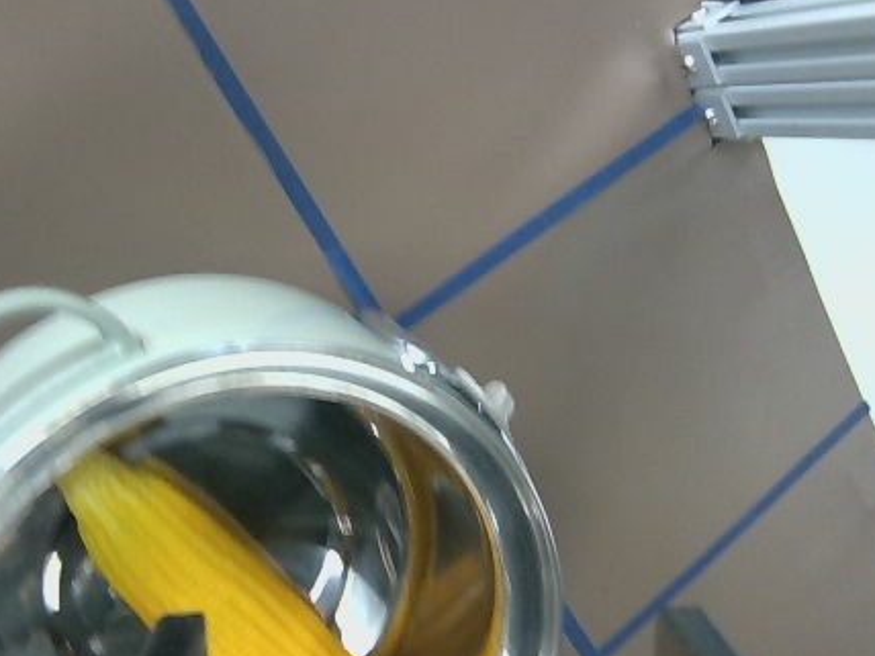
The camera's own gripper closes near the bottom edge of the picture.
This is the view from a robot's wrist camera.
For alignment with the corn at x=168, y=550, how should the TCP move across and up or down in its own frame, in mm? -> 80 left, 51 down
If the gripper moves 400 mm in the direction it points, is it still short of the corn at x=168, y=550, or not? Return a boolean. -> false
